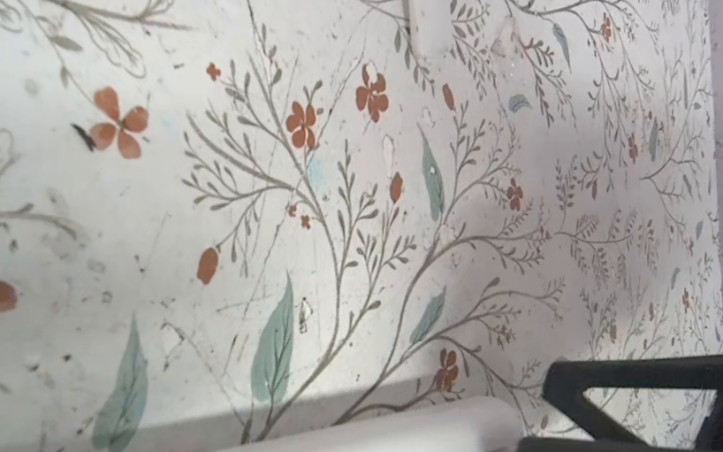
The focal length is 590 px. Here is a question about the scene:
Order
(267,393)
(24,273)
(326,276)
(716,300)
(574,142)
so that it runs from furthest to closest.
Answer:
1. (716,300)
2. (574,142)
3. (326,276)
4. (267,393)
5. (24,273)

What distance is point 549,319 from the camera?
29.9cm

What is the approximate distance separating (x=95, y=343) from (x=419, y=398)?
0.404 feet

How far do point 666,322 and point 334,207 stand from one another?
37.7cm

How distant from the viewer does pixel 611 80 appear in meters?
0.39

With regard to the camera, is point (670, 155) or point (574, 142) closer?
point (574, 142)

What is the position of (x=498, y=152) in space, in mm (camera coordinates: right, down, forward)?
(55, -27, 265)

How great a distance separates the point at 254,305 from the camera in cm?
14.7

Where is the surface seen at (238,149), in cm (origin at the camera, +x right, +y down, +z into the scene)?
(-3.2, -1.7, 14.7)

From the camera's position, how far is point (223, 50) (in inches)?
5.75

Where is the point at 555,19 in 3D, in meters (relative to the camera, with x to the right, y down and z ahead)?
(0.092, -0.094, 0.324)

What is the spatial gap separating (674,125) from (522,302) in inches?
11.94

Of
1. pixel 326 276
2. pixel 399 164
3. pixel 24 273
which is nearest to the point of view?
pixel 24 273

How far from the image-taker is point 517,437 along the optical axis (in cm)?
21.1

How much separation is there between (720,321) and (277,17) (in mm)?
611

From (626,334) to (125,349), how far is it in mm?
348

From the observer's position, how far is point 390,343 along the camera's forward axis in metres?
0.19

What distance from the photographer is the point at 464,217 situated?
0.781 feet

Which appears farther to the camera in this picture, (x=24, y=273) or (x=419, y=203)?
(x=419, y=203)

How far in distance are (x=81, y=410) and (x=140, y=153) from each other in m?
0.05

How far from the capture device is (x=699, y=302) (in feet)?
1.83

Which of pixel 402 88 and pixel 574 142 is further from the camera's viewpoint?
pixel 574 142

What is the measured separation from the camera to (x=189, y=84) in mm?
137
